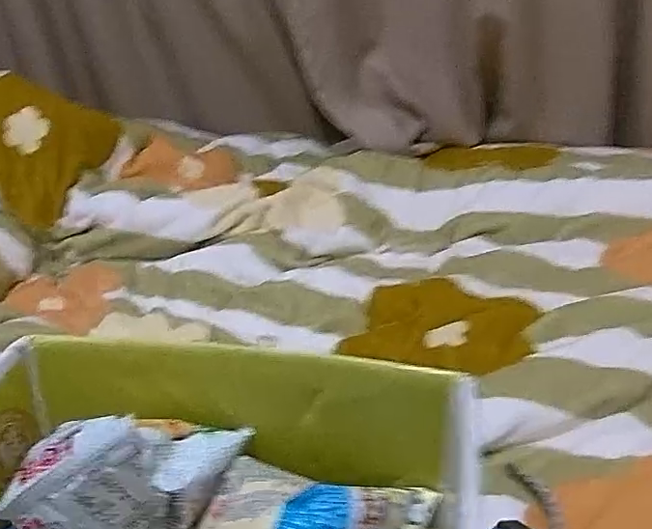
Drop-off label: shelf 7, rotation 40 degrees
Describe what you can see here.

An open box with a yellow-green inside holds several plastic packets, one with a bright blue patch. Behind it is a rumpled bed cover with green and white stripes and large flowers in mustard, orange and cream. A grey-brown curtain hangs at the back.

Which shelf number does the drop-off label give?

The label gives shelf 7.

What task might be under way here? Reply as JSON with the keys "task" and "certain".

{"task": "possibly picking packets out of a box or putting them into it", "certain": false}

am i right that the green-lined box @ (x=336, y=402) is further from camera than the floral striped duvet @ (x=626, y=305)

Nope.

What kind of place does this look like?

It looks like a bedroom, with a bed in front of a curtain.

